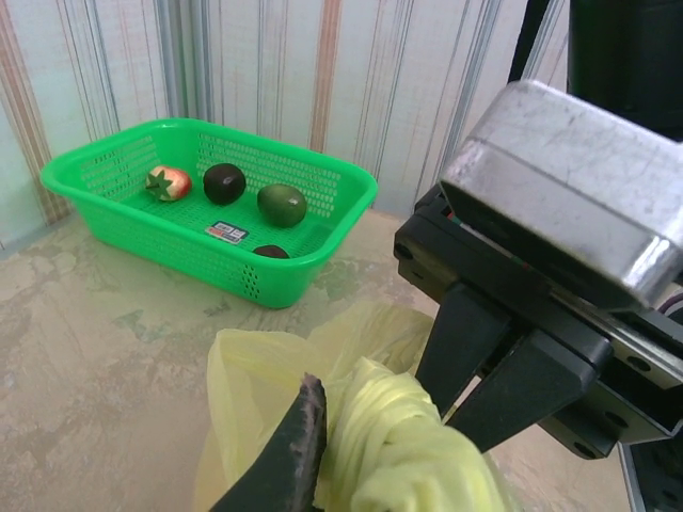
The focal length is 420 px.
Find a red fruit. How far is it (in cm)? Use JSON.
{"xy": [169, 184], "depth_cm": 60.3}
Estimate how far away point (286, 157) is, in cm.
61.9
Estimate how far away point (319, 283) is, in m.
0.533
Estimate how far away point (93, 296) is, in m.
0.466
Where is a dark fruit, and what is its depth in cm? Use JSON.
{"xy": [224, 178], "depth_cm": 61.2}
